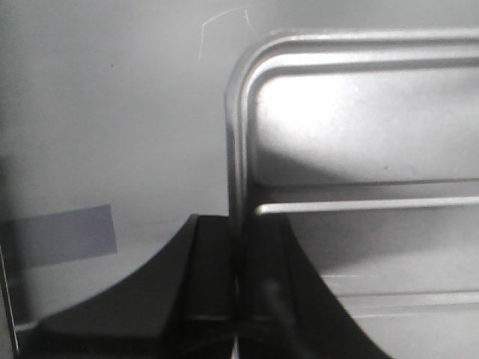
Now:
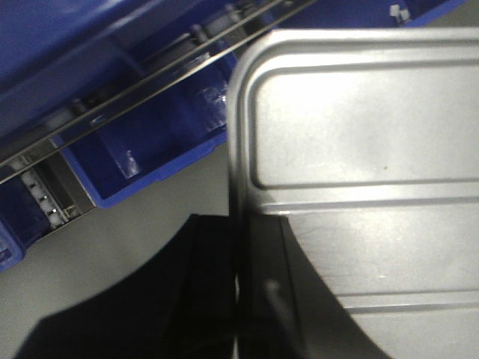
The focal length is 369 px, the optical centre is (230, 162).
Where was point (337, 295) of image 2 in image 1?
[338, 296]
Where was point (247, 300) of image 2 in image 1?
on the gripper
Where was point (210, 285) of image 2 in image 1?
[209, 283]
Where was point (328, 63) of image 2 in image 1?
[327, 63]
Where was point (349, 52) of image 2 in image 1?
[348, 52]
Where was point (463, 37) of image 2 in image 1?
[462, 36]
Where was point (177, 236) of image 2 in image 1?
on the gripper
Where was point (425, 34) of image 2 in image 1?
[424, 34]
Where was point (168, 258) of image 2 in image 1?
on the gripper
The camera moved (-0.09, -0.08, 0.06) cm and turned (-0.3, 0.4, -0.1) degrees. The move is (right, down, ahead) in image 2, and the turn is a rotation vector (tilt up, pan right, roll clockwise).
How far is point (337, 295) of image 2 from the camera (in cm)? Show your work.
Match in image 1: (338, 296)
Lens distortion: small
With the camera's turn undone = (338, 296) rotated by (0.3, -0.4, 0.1) degrees = (335, 294)
Disparity in x = 335 - 337 = -2 px, too small to triangulate
Depth by eye: about 13.1 cm
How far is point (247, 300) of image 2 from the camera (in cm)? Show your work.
Match in image 1: it moves with the camera, so can't triangulate
Depth by eye: about 7.2 cm
